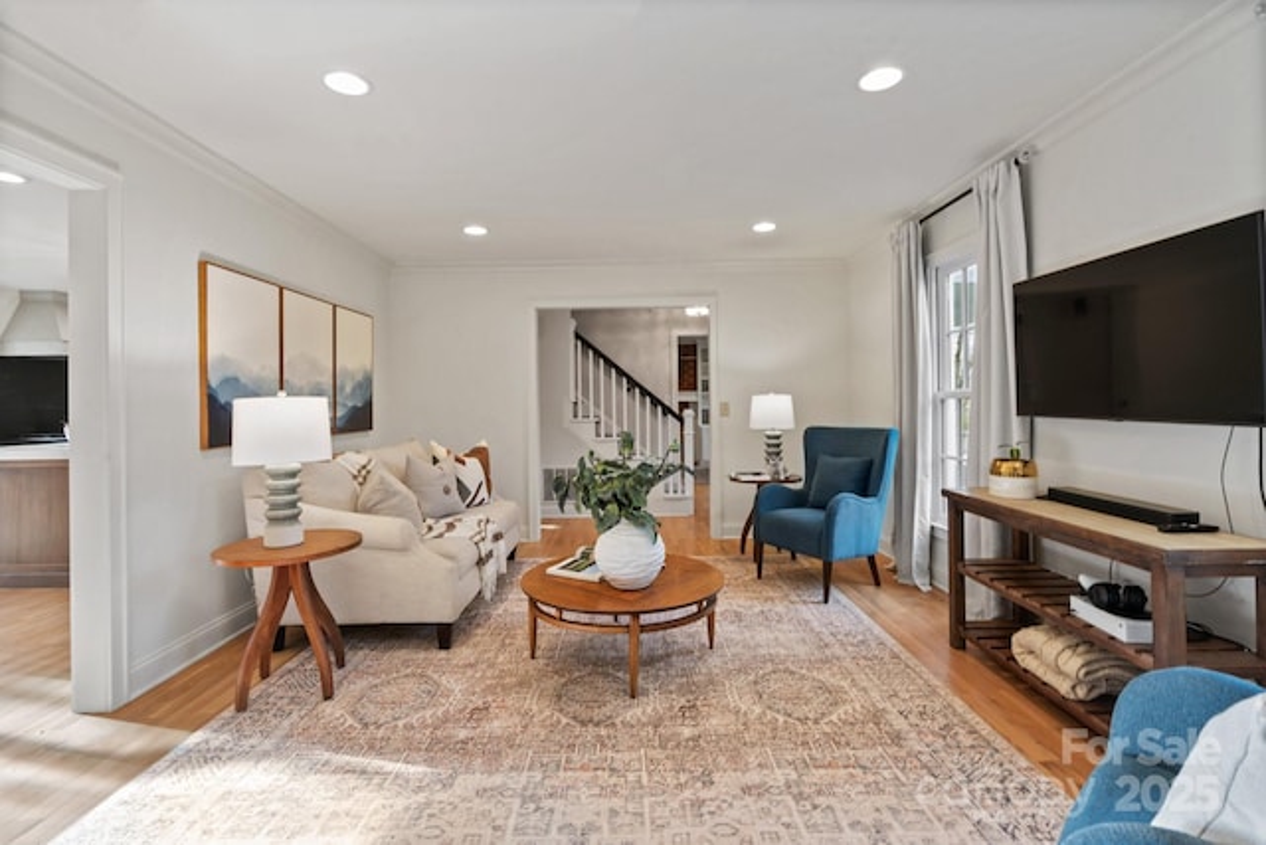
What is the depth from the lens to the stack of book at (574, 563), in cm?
277.8
